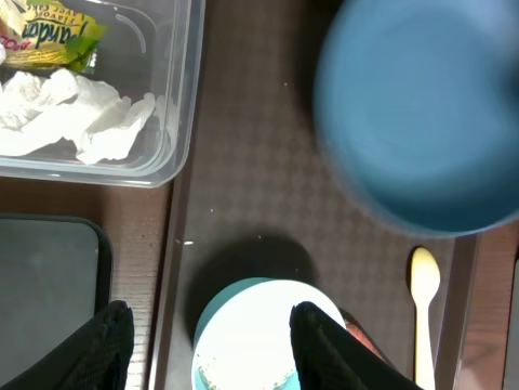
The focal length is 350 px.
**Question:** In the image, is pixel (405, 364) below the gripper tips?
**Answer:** yes

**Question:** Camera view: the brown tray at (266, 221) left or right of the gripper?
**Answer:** right

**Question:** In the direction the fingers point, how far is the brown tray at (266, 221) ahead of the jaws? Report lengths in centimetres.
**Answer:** approximately 18.0 cm

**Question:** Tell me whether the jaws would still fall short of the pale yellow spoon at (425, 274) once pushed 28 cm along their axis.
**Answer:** no

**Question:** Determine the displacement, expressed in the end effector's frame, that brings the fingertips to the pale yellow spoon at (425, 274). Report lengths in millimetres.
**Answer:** right: 204 mm, then down: 140 mm, then forward: 193 mm

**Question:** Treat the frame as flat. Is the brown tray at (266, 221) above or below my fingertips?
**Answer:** above

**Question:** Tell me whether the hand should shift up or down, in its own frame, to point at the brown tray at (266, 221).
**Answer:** down

